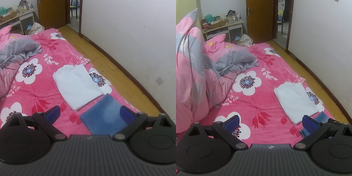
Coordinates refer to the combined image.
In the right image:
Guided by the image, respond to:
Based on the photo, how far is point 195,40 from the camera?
40.5 cm

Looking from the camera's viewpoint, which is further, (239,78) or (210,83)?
(239,78)

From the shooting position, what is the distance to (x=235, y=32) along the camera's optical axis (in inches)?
76.16

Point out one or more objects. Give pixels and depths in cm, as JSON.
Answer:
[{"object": "pink flowered bedspread", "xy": [259, 103], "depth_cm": 71.4}, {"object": "cluttered desk", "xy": [222, 27], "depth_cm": 166.3}, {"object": "door", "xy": [260, 20], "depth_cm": 215.6}, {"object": "folded white garment", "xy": [295, 101], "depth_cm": 67.5}]

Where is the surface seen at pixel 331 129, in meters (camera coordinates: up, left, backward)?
(-0.040, -0.065, -0.076)

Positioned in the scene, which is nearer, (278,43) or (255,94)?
(255,94)

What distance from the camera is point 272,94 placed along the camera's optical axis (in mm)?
759

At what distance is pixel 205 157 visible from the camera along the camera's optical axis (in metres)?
0.042

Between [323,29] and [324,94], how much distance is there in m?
1.032

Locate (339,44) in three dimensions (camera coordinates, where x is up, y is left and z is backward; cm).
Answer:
(55.6, -91.5, -91.4)

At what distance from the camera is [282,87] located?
0.759 m

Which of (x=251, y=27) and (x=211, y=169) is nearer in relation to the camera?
(x=211, y=169)

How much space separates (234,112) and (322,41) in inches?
56.06

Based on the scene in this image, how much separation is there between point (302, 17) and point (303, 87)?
52.24 inches

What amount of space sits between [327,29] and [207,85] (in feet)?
4.744

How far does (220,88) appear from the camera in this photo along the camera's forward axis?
2.129 ft

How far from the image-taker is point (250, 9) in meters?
1.784

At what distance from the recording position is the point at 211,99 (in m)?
0.644
